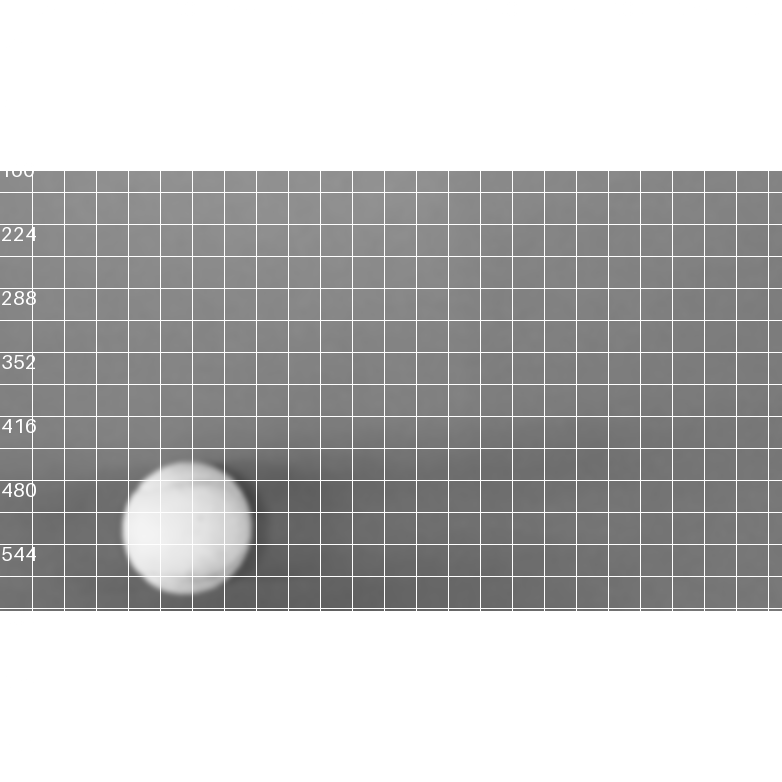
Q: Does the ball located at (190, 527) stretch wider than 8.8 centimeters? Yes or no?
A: no
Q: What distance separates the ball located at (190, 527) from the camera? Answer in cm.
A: I'd estimate 51.5 centimeters.
